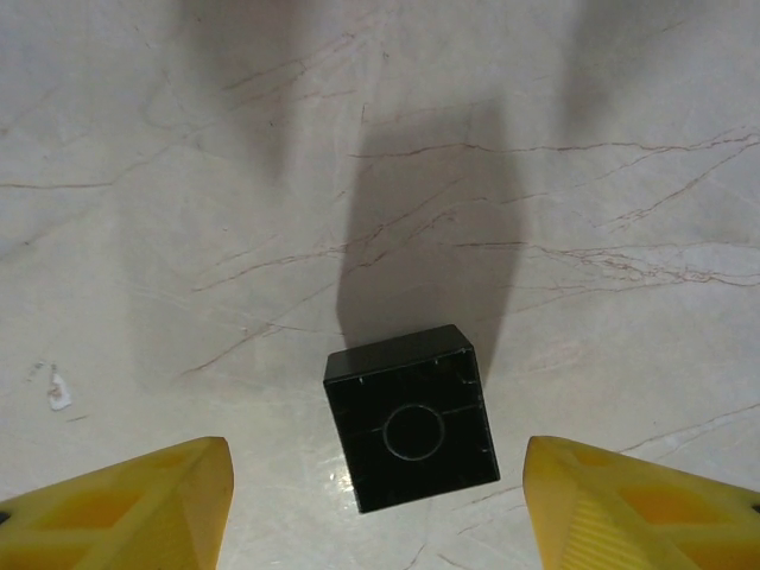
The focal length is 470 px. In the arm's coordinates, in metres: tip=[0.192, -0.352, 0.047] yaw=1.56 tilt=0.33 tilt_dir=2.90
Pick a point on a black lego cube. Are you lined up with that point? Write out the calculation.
Black lego cube: at (405, 394)
Going straight down, the gripper lands at: (374, 447)
Error right in the picture ~ 0.006 m
Error up in the picture ~ 0.012 m
Picture right, in the arm's axes = (cos(yaw), sin(yaw)) = (cos(1.56), sin(1.56)) = (0.011, 1.000)
Picture up, in the arm's axes = (-sin(yaw), cos(yaw)) = (-1.000, 0.011)
Move = error right * picture right + error up * picture up = 0.006 * (0.011, 1.000) + 0.012 * (-1.000, 0.011) = (-0.012, 0.006) m
New position = tip + move = (0.192, -0.352) + (-0.012, 0.006) = (0.180, -0.346) m
Length of the move = sqrt((-0.012)**2 + 0.006**2) = 0.013 m
Lined up (within 0.02 m)? 0.013 < 0.02, so yes
